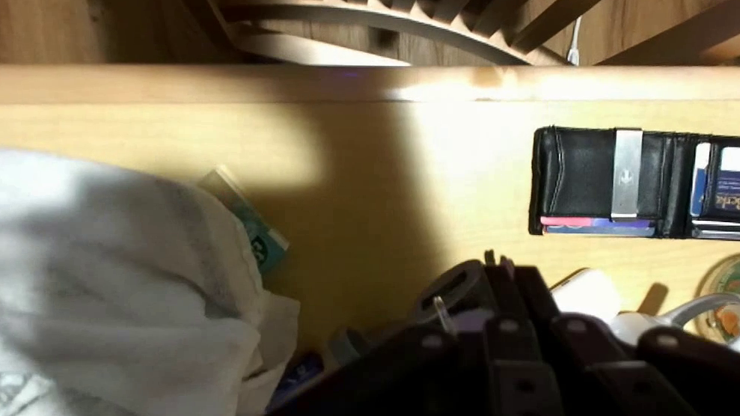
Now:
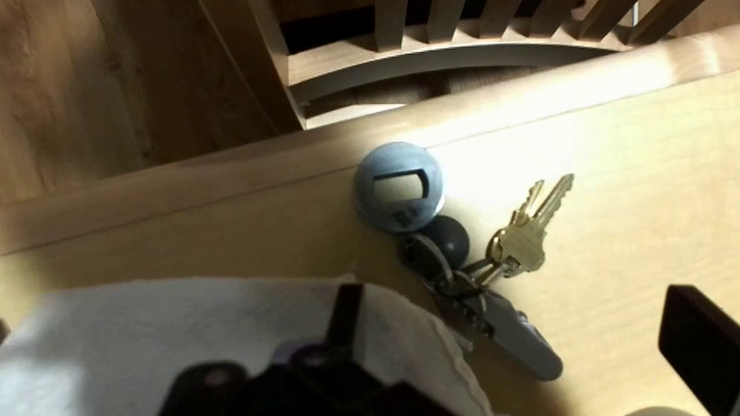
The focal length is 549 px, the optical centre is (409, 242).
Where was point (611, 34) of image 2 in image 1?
[499, 33]
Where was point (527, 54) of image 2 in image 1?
[435, 33]
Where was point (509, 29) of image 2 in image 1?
[416, 7]
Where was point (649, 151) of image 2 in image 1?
[443, 144]
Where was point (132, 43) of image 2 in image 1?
out of view
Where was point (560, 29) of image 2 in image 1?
[458, 18]
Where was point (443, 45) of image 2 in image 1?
[359, 6]
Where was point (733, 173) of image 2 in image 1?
[498, 173]
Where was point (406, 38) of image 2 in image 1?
out of view
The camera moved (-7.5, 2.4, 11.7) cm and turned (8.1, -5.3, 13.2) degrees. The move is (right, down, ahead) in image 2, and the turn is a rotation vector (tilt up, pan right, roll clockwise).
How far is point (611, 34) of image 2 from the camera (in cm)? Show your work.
In image 1: (499, 33)
Lens distortion: small
With the camera's turn undone = (499, 33) rotated by (-8.1, 5.3, -13.2) degrees = (506, 95)
Shift in x = 506 - 611 = -105 px
Pixels from centre = 506 - 409 = 97 px
Depth = (focal length * move right - pixels from centre * move ahead) / shift = (549 * (-7.5) - 97 * 11.7) / (-105) = (-4117.5 - 1134.9) / (-105) = -5252.4 / (-105) = 50.0 cm
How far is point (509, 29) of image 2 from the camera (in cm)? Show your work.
In image 1: (416, 7)
Lens distortion: small
With the camera's turn undone = (416, 7) rotated by (-8.1, 5.3, -13.2) degrees = (422, 92)
Shift in x = 422 - 509 = -87 px
Pixels from centre = 422 - 409 = 13 px
Depth = (focal length * move right - pixels from centre * move ahead) / shift = (549 * (-7.5) - 13 * 11.7) / (-87) = (-4117.5 - 152.1) / (-87) = -4269.6 / (-87) = 49.1 cm
